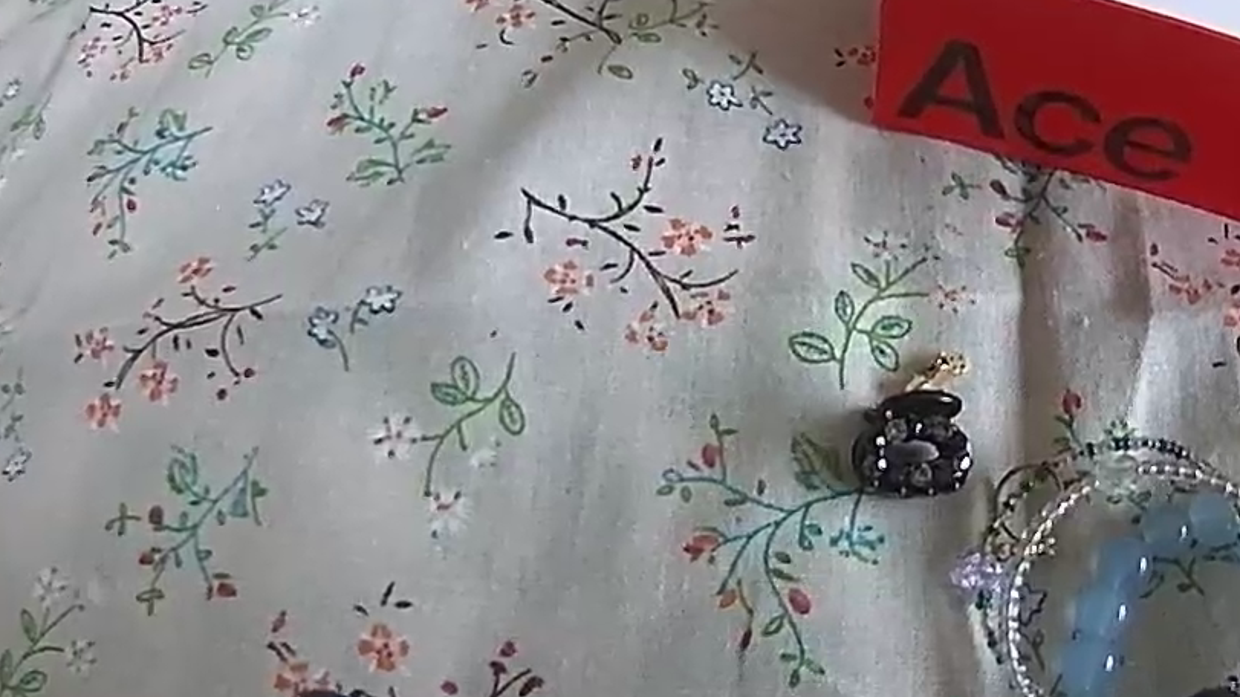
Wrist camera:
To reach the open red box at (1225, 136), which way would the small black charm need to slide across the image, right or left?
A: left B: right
B
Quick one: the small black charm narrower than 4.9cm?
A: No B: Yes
B
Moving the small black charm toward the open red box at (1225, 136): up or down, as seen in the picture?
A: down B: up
B
